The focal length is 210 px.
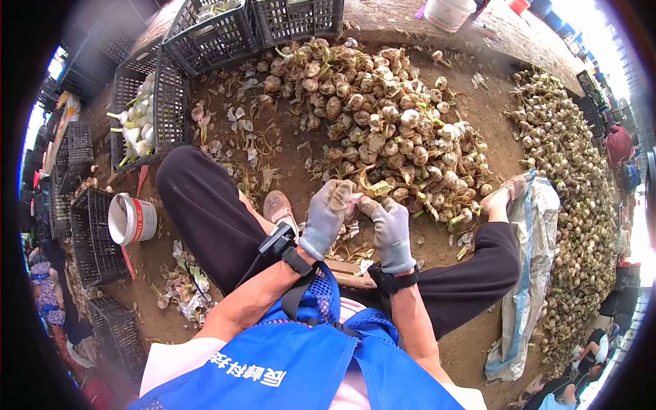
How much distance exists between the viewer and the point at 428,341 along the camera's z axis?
0.279m

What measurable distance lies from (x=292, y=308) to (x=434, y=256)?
56.5 centimetres

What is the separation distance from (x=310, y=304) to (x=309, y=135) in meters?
0.545

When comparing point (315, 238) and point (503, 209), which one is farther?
point (503, 209)

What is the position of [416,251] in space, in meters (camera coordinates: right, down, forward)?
(0.247, 0.167, 0.664)

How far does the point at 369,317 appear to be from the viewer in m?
0.298

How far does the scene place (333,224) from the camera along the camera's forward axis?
12.70 inches

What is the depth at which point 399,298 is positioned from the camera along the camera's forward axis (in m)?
0.315

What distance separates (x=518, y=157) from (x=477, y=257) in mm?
731

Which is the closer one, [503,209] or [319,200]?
[319,200]

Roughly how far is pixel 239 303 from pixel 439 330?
14.54 inches

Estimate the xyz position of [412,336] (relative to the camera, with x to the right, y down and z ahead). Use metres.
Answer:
(0.117, 0.226, 0.288)

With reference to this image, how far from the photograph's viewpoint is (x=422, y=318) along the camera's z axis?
298 mm

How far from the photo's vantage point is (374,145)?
0.574 m

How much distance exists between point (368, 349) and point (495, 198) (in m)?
0.699

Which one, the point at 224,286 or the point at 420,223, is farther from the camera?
the point at 420,223

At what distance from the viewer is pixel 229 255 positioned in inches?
11.75

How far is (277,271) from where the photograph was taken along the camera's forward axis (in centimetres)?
30.5

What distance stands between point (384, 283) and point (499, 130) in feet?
2.993

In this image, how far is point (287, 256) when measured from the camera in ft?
1.027

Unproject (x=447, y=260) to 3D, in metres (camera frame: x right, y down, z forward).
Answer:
(0.374, 0.209, 0.670)
